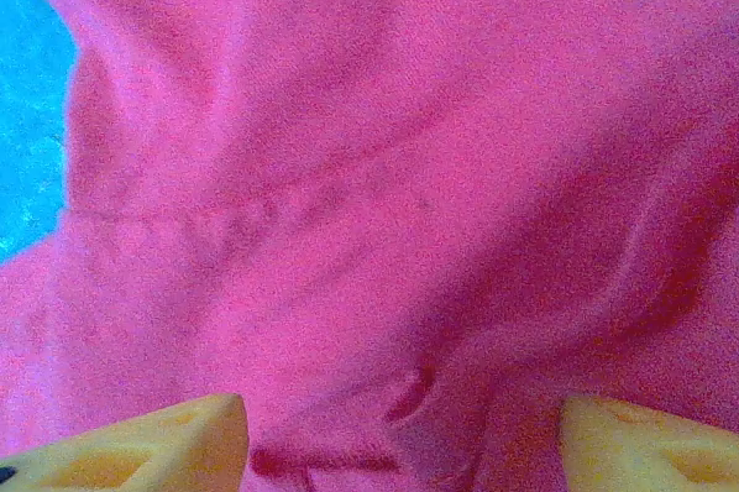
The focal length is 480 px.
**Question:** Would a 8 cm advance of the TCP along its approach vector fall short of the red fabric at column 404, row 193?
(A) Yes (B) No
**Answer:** (B)

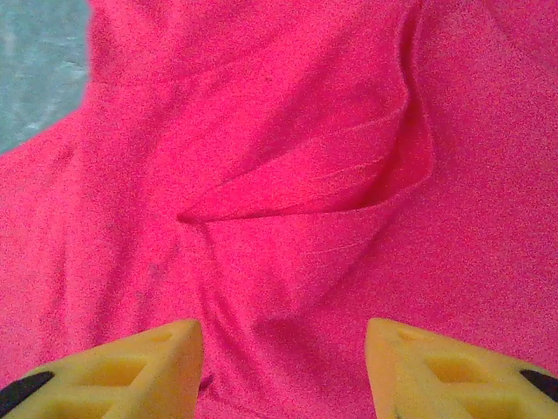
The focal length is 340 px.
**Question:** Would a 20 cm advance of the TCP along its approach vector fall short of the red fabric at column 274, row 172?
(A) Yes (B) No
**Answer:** (B)

